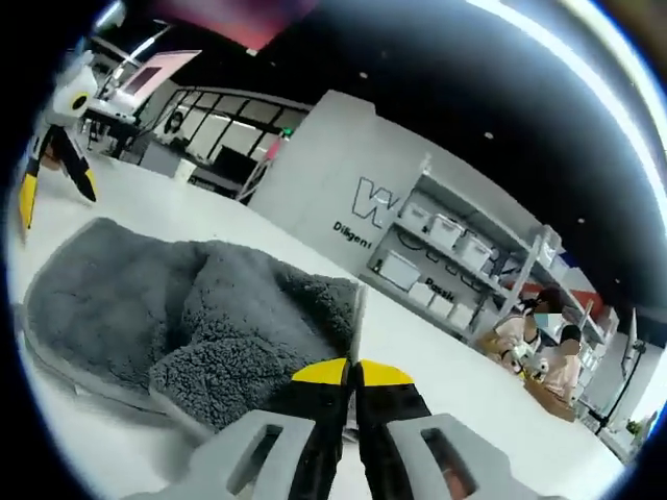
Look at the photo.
nearer of pixel 256,110 and pixel 380,133: Pixel 380,133.
depth reading for pixel 248,103: 10.9 feet.
d(pixel 282,402, pixel 393,134): 10.1 feet.
sensor-to-pixel 282,402 distance: 0.2 feet.
d(pixel 380,133, pixel 256,110): 8.5 feet.
pixel 367,84 depth estimate: 7.0 feet.
